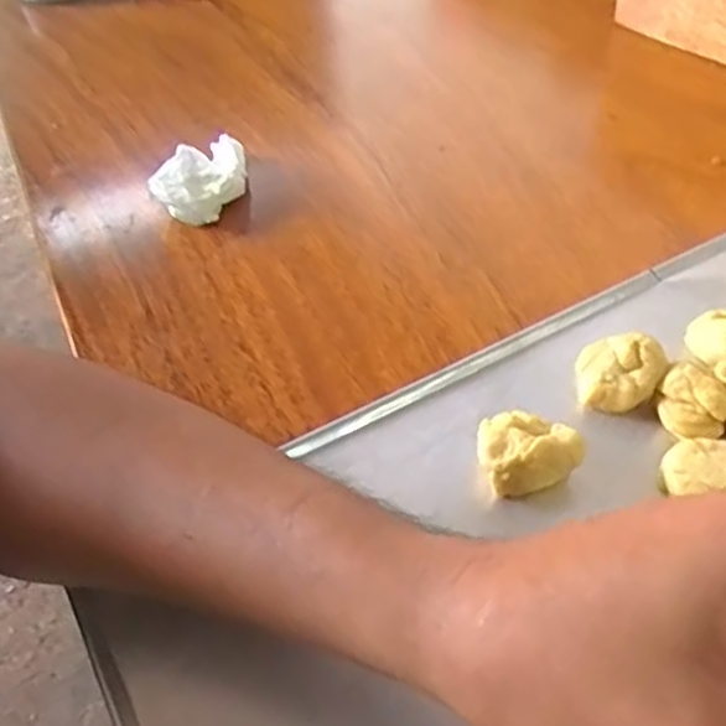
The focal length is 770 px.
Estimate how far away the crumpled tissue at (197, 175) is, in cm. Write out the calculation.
Edges: (168, 213), (240, 142)
Actual span ≈ 6.8 cm
Span in pixels = sqrt((240 - 168)^2 + (213 - 142)^2) = 101 px
Depth = focal length * actual span / span in pixels = 770 * 6.8 / 101 = 51.8 cm
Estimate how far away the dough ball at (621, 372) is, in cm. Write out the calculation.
Edges: (574, 369), (668, 369)
Actual span ≈ 4.4 cm
Span in pixels = 668 - 574 = 94 px
Depth = focal length * actual span / span in pixels = 770 * 4.4 / 94 = 36.0 cm
